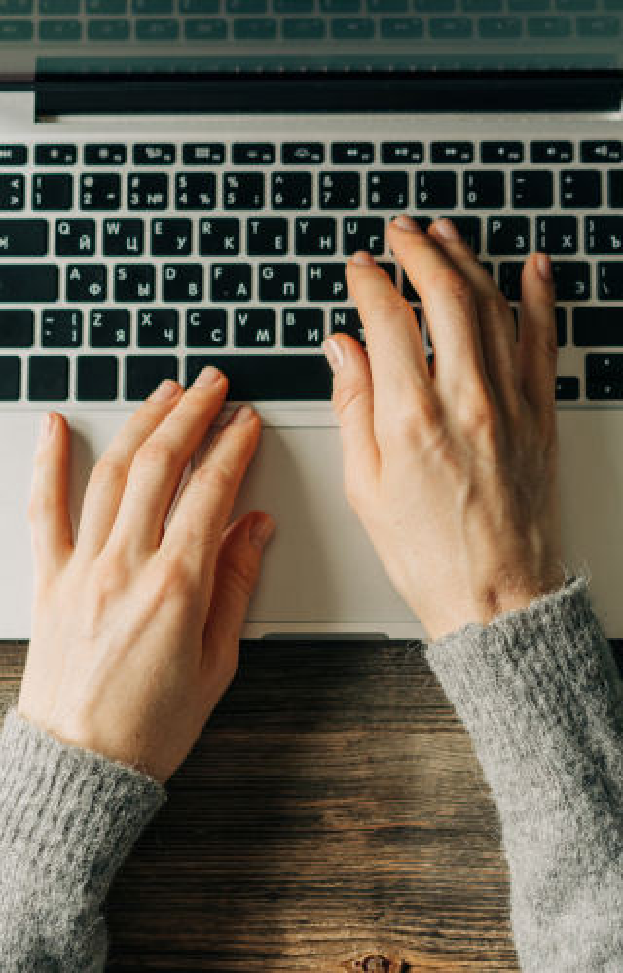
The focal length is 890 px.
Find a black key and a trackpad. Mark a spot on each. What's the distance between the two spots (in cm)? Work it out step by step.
Black key: at (269, 376), depth ≈ 34.7 cm
Trackpad: at (312, 536), depth ≈ 34.5 cm
Offset in the image plane ≈ 6.5 cm
Depth offset = 34.7 − 34.5 = 0.2 cm
Straight-line distance = √(offset in the image plane² + depth offset²) = √(6.5² + 0.2²) = 6.5 cm
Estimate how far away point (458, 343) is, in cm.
34.1
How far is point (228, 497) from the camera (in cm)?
34.2
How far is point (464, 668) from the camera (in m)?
0.327
